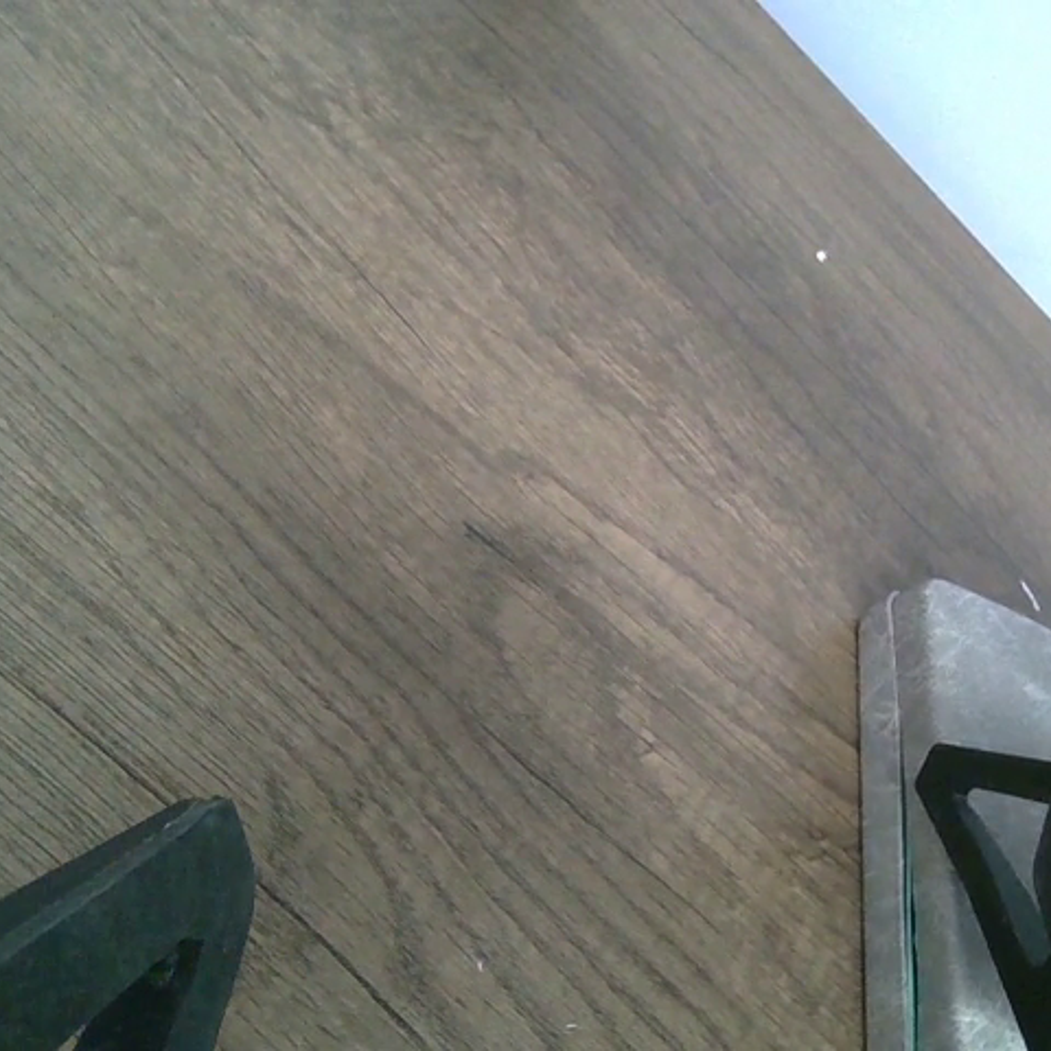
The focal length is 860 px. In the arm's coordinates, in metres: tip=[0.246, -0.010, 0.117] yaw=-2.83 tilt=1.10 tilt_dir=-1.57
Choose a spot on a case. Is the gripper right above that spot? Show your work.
Case: pixel (960, 701)
Spot straight below the gripper: (367, 953)
Gap right in the image ≈ 0.154 m
Gap up in the image ≈ 0.074 m
Image right, in the arm's axes = (cos(yaw), sin(yaw)) = (cos(-2.83), sin(-2.83)) = (-0.952, -0.307)
Image up, in the arm's axes = (-sin(yaw), cos(yaw)) = (0.307, -0.952)
Move = gap right · image right + gap up · image up = 0.154 · (-0.952, -0.307) + 0.074 · (0.307, -0.952) = (-0.124, -0.118) m
Target = tip + move = (0.246, -0.010) + (-0.124, -0.118) = (0.122, -0.128) m
Length of the move = √((-0.124)² + (-0.118)²) = 0.171 m
Lined up (within 0.02 m)? 0.171 ≥ 0.02, so no
